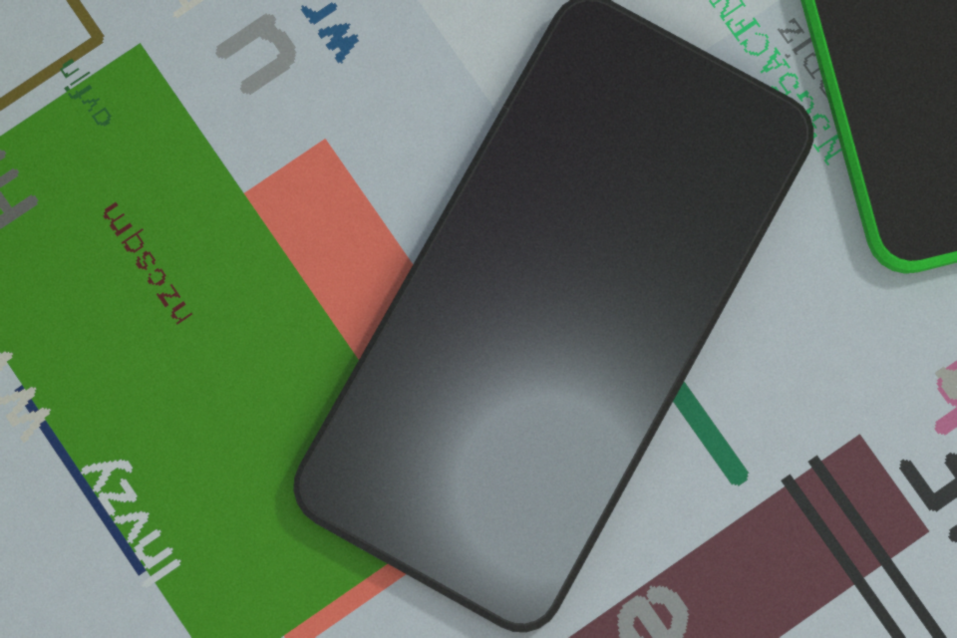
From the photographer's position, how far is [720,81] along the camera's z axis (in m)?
0.593

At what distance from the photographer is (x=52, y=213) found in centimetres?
59.7

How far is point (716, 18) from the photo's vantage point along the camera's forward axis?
23.76 inches

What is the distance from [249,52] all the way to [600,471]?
13.3 centimetres

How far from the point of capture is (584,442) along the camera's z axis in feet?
1.907

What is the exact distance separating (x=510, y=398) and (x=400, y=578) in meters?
0.050

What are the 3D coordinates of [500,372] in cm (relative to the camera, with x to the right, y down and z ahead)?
(0.5, 1.3, 58.3)

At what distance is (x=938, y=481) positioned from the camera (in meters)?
0.588

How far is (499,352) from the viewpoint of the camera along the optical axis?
584mm

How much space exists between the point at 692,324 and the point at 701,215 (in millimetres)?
26

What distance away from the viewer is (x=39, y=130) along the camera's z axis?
600 millimetres

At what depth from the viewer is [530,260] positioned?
23.11 inches

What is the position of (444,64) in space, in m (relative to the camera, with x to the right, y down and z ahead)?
(-0.008, -0.062, 0.602)

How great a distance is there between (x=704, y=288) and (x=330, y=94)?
0.102 meters
